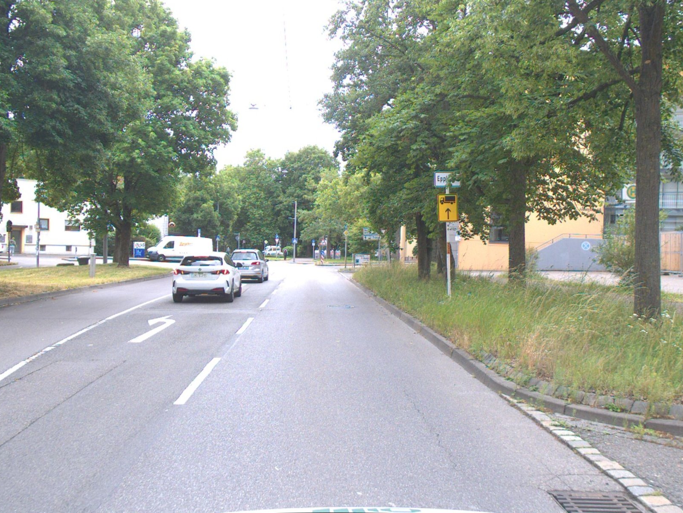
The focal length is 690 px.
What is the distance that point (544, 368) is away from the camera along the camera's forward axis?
7.77 meters

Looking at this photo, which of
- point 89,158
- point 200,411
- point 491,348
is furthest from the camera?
point 89,158

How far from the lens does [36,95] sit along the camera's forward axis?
17.7 meters

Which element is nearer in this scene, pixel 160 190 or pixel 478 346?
pixel 478 346

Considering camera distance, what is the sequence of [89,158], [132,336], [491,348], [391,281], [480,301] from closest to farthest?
[491,348], [480,301], [132,336], [89,158], [391,281]

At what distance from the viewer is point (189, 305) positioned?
19.5m

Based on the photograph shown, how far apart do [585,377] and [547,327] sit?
5.67 feet

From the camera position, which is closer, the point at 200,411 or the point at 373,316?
the point at 200,411

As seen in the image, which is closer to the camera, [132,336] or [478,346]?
[478,346]

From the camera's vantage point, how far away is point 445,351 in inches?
436

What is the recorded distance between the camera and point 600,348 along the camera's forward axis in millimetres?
8002

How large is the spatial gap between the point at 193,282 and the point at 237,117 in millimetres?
24191

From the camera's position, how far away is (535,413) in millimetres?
6779

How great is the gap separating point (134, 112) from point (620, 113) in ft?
47.5

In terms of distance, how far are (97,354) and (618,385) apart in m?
7.34

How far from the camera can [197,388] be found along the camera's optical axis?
25.7ft

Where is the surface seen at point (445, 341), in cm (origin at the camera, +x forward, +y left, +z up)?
(1129, -169, -132)

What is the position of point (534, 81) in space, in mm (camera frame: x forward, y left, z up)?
(12277, -3420, 2955)

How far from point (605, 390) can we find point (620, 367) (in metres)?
0.27

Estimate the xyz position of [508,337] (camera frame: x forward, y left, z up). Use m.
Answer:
(9.30, -2.25, -1.04)

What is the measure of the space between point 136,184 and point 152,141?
3.01 metres

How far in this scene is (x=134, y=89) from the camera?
21.1 metres

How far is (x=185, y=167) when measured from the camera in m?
38.9
